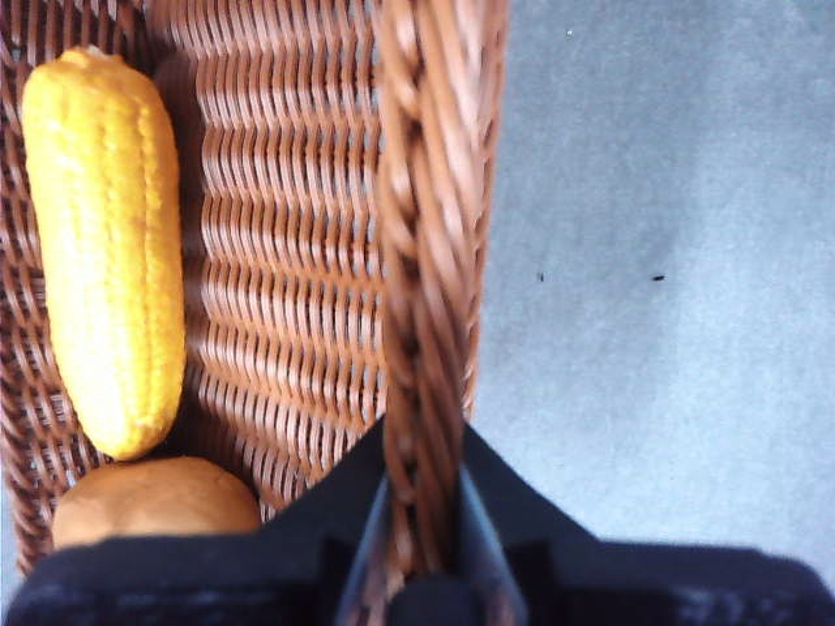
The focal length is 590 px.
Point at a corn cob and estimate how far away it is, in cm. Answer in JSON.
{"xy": [106, 249], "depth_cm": 18.5}
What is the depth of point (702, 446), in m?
0.285
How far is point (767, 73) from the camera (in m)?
0.262
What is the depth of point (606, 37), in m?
0.274
